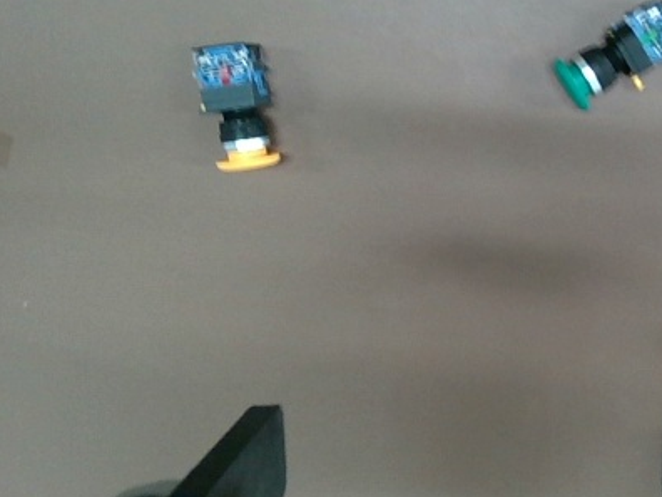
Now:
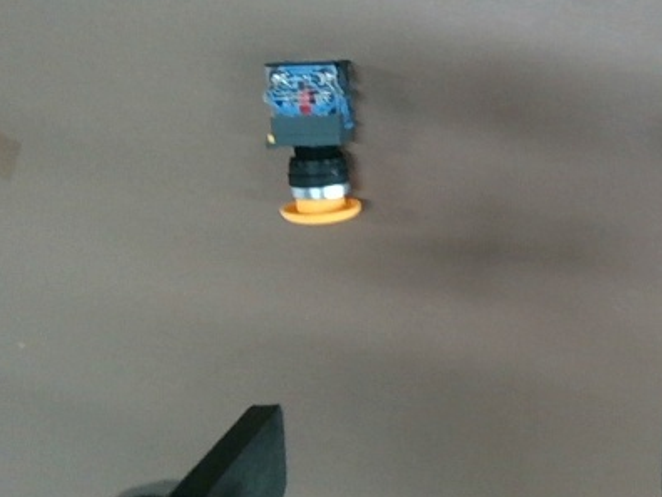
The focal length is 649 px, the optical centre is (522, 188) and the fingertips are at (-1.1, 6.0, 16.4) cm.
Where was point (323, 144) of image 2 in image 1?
[243, 106]
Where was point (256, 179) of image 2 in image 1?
[197, 144]
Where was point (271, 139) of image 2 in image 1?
[203, 107]
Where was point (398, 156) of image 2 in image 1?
[306, 116]
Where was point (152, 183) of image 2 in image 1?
[117, 155]
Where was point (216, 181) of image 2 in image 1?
[166, 148]
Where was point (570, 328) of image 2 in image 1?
[463, 247]
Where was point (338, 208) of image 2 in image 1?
[261, 155]
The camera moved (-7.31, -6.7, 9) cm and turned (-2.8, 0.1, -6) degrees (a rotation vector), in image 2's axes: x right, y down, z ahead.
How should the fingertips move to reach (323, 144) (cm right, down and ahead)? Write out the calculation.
Match in image 1: (243, 106)
Lens distortion: small
Without the rotation = (243, 106) rotated by (2.8, -0.1, 6) degrees = (251, 44)
Shift in y = 44 - 144 = -100 px
Pixels from centre = 44 - 188 = -144 px
Depth = (focal length × move down - pixels from centre × move ahead) / shift = (649 × (-6.7) - (-144) × 9) / (-100) = (-4348.3 - (-1296)) / (-100) = -3052.3 / (-100) = 30.5 cm
Right of the camera = (x - centre x) × depth / focal length = (323 - 522) × 30.5 / 649 = -9.4 cm
Down from the camera = (y - centre y) × depth / focal length = (144 - 188) × 30.5 / 649 = -2.1 cm
Offset = (right, down, depth) - fingertips = (-9.4, -2.1, 30.5) - (-1.1, 6.0, 16.4) = (-8.3, -8.1, 14.1) cm
Would closing now pinch that exact spot? no
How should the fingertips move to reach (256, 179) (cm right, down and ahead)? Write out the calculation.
Match in image 1: (197, 144)
Lens distortion: small
Without the rotation = (197, 144) rotated by (2.8, -0.1, 6) degrees = (202, 78)
Shift in y = 78 - 179 = -101 px
Pixels from centre = 78 - 188 = -110 px
Depth = (focal length × move down - pixels from centre × move ahead) / shift = (649 × (-6.7) - (-110) × 9) / (-101) = (-4348.3 - (-990)) / (-101) = -3358.3 / (-101) = 33.3 cm
Right of the camera = (x - centre x) × depth / focal length = (256 - 522) × 33.3 / 649 = -13.6 cm
Down from the camera = (y - centre y) × depth / focal length = (179 - 188) × 33.3 / 649 = -0.5 cm
Offset = (right, down, depth) - fingertips = (-13.6, -0.5, 33.3) - (-1.1, 6.0, 16.4) = (-12.5, -6.5, 16.9) cm
Would closing now pinch that exact spot? no
